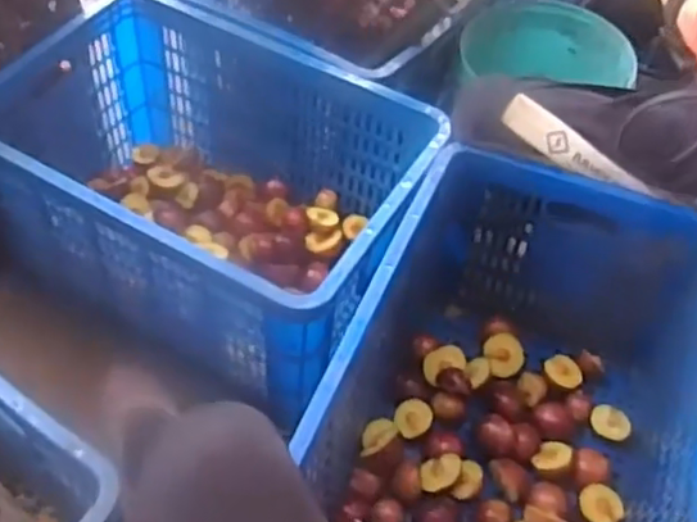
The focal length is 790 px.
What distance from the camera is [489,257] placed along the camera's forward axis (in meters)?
1.111

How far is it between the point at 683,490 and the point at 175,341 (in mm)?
629

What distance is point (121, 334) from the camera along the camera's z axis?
3.708ft

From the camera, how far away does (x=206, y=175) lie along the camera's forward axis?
1235 mm

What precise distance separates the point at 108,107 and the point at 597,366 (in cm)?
84.5

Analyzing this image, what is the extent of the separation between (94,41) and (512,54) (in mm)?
669

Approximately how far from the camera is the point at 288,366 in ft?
3.036

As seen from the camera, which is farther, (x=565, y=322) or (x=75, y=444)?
(x=565, y=322)

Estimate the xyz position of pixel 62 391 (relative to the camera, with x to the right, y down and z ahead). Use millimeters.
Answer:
(-384, 175, 1039)

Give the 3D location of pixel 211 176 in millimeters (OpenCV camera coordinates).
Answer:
(-216, -133, 1233)

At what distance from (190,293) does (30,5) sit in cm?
48.5

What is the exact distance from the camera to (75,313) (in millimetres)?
1182

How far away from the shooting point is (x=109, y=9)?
1.160 m

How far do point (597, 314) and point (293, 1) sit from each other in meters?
0.646

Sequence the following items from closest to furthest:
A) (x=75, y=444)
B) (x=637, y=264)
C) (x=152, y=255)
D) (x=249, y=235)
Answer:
(x=75, y=444) < (x=152, y=255) < (x=637, y=264) < (x=249, y=235)

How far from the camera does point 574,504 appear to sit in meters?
0.983

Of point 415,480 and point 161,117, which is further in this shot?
point 161,117

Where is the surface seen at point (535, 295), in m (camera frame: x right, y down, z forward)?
(0.265, 0.049, 1.132)

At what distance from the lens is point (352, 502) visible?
3.273ft

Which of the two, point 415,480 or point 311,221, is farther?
point 311,221

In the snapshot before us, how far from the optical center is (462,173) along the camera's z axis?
3.319 ft

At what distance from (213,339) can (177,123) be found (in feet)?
1.585

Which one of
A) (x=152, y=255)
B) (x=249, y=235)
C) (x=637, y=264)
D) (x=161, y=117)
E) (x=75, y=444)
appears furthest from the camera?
(x=161, y=117)
